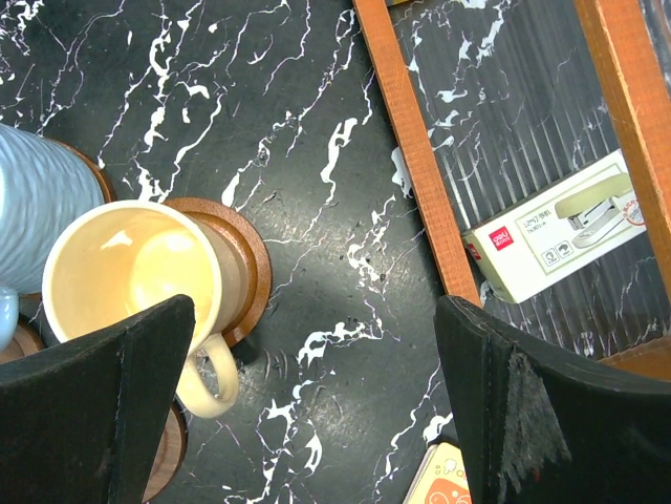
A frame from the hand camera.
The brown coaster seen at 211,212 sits 161 mm from the gripper's fingertips.
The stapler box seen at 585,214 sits 209 mm from the gripper's fingertips.
